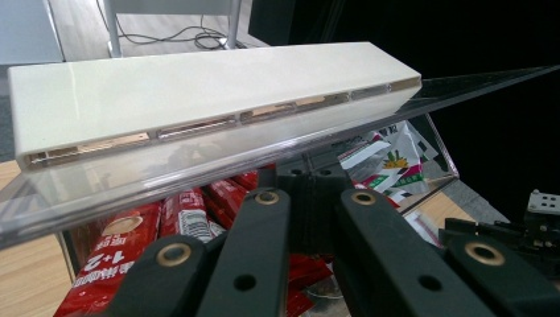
Distance of point (106, 33) from the lens (meters)? Tell me briefly.

Looks like 1.85 meters.

Which is closest to the camera between point (515, 303) and point (215, 27)? Answer in a sentence.

The closer one is point (515, 303).

Find the distance between point (21, 83) and the camera. Answer in meters. Tell me briefly.

Depth: 0.13 meters.

How far back from the lens is point (466, 173) (meters)? Tell me briefly.

About 1.32 meters from the camera.

Guess how far point (322, 263) is from the lens. Answer in meters. Tell me briefly.

0.14 meters from the camera.

Can you tell how far point (469, 161) is from the camera (meters)? Tell me briefly.

1.29 meters.

How far do you reckon point (469, 161) is from point (215, 27) (meters)? Answer in a sentence.

My estimate is 2.02 meters.

